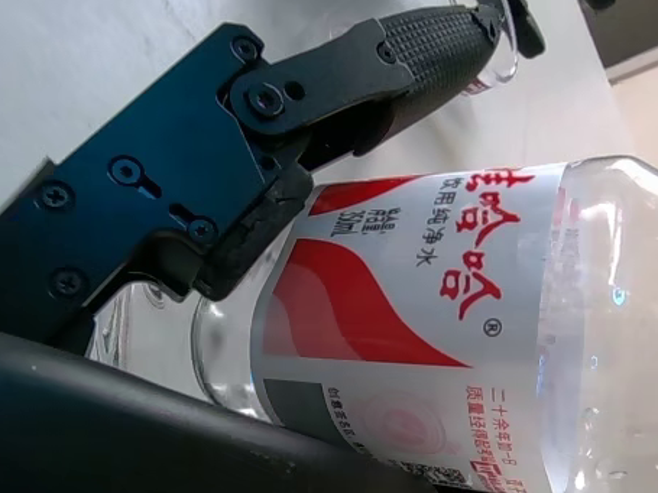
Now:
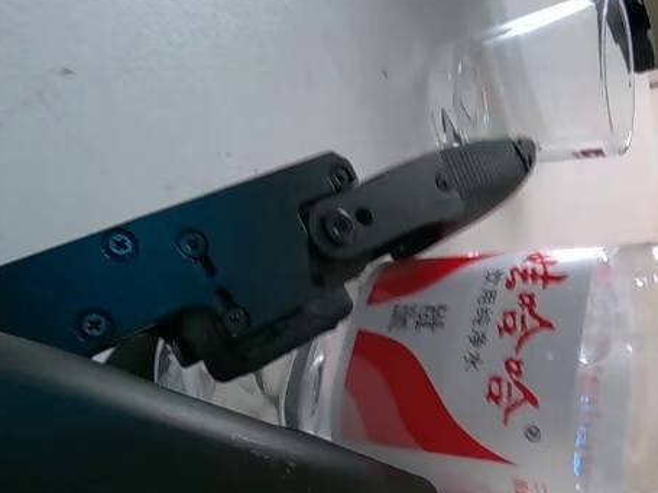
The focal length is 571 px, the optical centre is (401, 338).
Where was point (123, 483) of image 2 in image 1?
on the gripper
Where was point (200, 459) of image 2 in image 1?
on the gripper
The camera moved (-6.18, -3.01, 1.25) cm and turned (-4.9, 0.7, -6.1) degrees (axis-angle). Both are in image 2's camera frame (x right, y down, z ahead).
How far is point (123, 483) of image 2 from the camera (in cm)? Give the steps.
Same point in image 1: it moves with the camera, so can't triangulate
Depth ≈ 5.4 cm
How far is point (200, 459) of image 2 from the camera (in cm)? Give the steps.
Same point in image 1: it moves with the camera, so can't triangulate
Depth ≈ 5.9 cm
